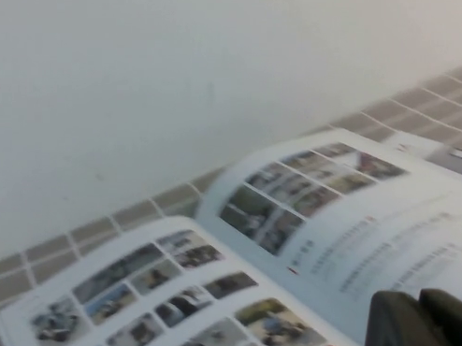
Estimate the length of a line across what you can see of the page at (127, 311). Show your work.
Physical span ~ 26.6 cm
Edge pixels: (2, 311), (310, 311)
Span in pixels = 310 - 2 = 308 px
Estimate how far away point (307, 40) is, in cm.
63.5
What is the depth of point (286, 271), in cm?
46.7
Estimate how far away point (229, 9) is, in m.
0.569
